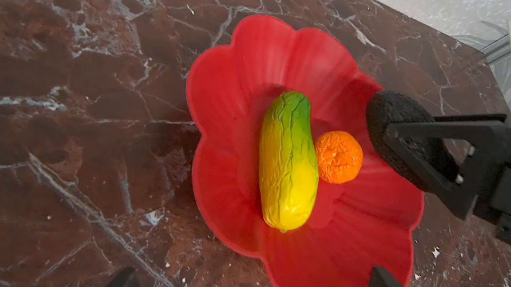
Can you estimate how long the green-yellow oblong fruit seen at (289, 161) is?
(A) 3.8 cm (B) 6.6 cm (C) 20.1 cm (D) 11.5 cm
(D)

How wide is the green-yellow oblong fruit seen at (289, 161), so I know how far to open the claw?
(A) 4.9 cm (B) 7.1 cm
(A)

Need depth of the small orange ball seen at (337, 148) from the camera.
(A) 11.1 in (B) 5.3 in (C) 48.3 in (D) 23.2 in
(A)

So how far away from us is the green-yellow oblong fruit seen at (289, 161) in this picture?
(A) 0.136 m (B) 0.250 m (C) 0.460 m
(B)

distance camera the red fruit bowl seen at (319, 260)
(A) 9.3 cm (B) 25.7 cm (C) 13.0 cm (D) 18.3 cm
(B)

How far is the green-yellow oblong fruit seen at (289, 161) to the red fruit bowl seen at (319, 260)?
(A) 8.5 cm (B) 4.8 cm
(A)

